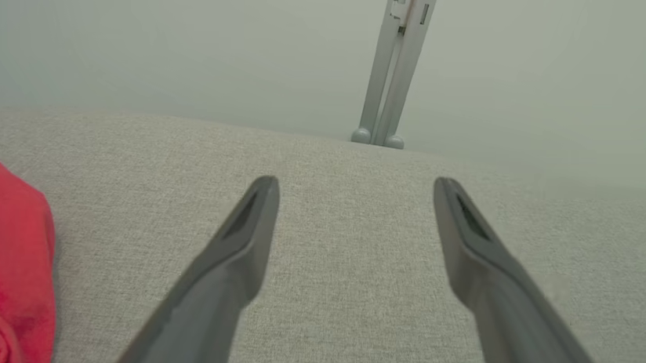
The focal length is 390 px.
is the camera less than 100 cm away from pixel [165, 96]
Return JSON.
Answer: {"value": true}
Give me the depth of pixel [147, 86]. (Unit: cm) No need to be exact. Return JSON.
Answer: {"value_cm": 73}
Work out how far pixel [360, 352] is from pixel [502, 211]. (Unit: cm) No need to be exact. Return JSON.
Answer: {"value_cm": 23}
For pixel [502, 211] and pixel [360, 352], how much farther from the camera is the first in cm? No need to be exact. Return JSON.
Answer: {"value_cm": 15}
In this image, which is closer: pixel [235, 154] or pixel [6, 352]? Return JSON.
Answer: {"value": "pixel [6, 352]"}
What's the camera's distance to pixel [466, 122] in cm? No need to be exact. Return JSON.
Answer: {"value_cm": 78}
